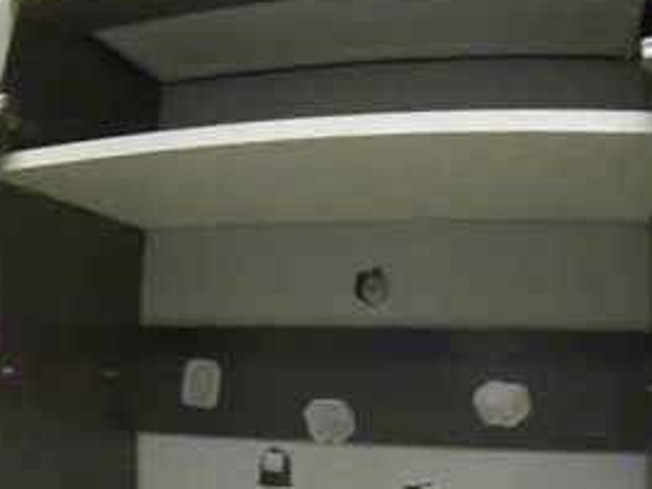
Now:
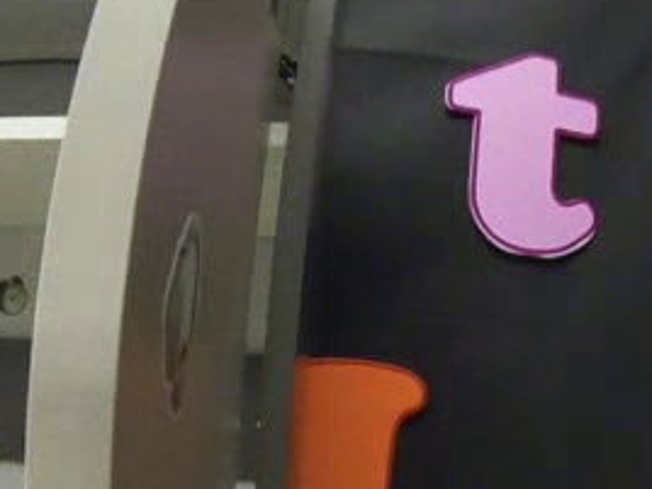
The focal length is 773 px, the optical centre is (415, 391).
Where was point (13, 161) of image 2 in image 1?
[413, 154]
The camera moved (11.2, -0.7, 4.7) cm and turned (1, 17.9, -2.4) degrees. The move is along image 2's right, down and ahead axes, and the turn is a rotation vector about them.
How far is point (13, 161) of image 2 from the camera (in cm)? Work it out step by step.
Same point in image 1: (413, 154)
Lens distortion: too large to triangulate
Estimated depth ≈ 43.0 cm
